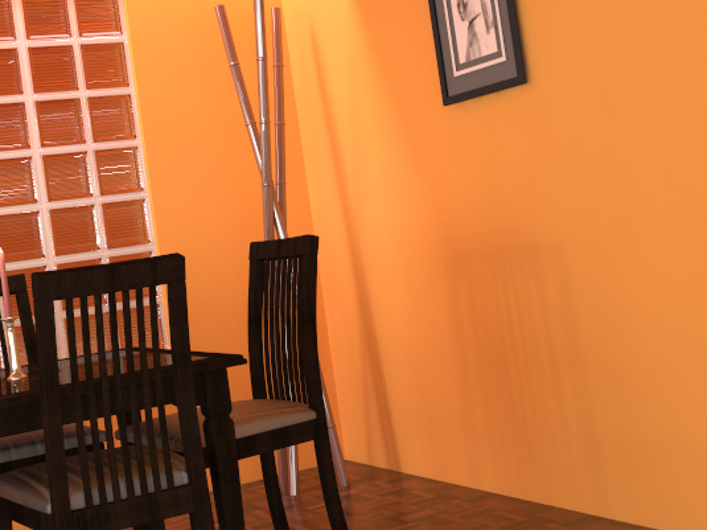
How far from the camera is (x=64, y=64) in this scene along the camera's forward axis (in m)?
3.72

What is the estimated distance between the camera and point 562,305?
3053mm

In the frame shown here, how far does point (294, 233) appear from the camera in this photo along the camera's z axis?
13.4ft

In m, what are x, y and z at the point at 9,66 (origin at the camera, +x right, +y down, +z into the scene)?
(-1.09, -0.63, 3.64)

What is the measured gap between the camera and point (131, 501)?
2.10m

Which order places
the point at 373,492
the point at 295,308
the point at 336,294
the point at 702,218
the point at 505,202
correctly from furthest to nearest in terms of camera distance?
1. the point at 336,294
2. the point at 373,492
3. the point at 505,202
4. the point at 295,308
5. the point at 702,218

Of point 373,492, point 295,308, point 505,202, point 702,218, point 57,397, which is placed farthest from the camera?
point 373,492

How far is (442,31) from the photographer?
330 cm

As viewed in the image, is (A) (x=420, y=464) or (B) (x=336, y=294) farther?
(B) (x=336, y=294)

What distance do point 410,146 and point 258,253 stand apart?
78 centimetres

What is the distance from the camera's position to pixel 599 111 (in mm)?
2834

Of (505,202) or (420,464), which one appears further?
(420,464)

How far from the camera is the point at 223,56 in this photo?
3.99 m

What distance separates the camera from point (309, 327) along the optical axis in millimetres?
2762

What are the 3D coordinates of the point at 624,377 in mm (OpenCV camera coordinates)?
(644, 266, 2896)

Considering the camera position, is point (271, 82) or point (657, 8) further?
point (271, 82)

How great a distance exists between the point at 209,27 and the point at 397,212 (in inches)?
37.7

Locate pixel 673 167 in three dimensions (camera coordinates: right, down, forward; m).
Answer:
(0.70, -0.22, 2.66)

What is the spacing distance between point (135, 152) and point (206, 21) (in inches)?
20.8

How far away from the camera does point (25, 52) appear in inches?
144

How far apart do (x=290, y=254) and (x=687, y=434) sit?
0.99 m

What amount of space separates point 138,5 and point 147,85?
27 centimetres

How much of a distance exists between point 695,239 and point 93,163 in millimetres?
1971
